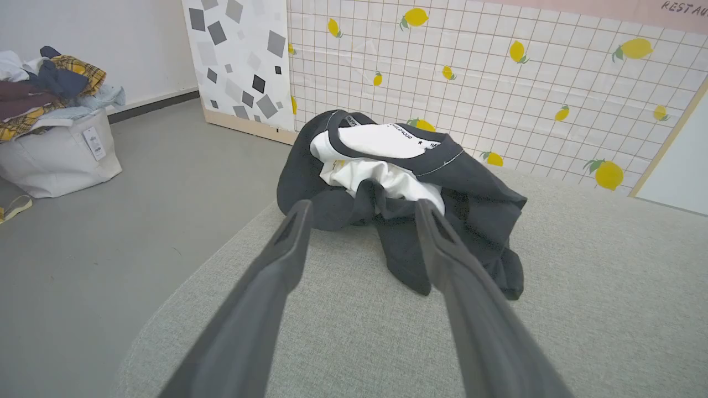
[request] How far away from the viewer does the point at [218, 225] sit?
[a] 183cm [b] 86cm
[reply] b
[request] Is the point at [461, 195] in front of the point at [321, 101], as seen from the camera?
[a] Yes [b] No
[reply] a
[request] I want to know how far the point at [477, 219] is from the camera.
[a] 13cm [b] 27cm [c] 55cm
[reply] b
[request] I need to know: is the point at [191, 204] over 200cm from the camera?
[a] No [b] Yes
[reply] a
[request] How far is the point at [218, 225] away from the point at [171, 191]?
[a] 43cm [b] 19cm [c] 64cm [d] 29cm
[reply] d
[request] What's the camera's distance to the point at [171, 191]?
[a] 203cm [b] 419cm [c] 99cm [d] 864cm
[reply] c
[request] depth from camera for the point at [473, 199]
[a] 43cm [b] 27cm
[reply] b
